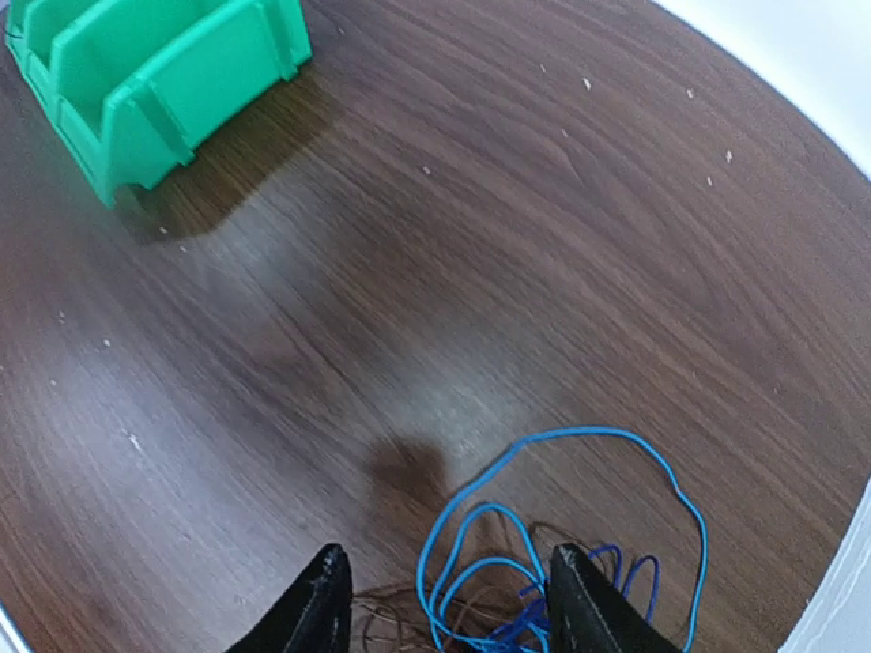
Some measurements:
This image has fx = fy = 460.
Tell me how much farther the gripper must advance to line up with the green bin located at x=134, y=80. Estimated 6.0 inches.
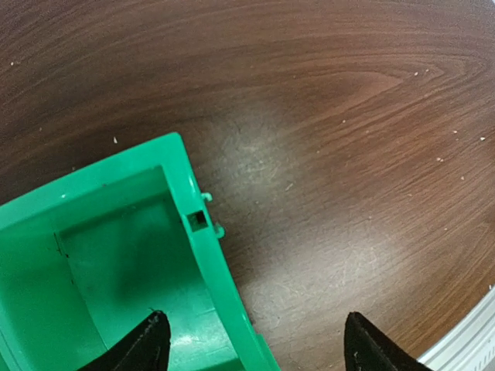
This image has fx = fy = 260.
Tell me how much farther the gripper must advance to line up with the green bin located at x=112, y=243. Estimated 2.6 inches.
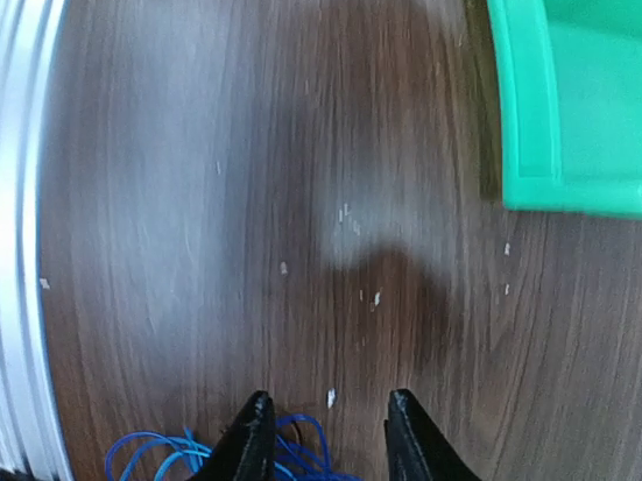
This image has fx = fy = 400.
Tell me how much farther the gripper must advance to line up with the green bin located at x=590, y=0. Estimated 4.9 inches.
